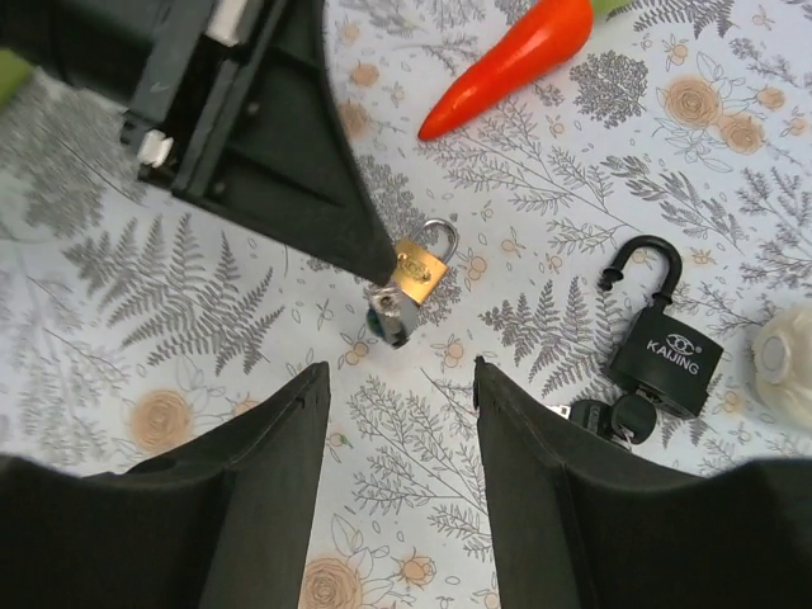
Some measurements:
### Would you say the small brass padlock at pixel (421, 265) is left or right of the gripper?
Confirmed: right.

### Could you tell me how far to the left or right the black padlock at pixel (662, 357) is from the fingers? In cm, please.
Roughly 16 cm right.

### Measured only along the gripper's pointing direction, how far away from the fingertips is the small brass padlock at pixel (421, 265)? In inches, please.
Close to 6 in.

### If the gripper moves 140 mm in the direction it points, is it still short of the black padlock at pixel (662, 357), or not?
no

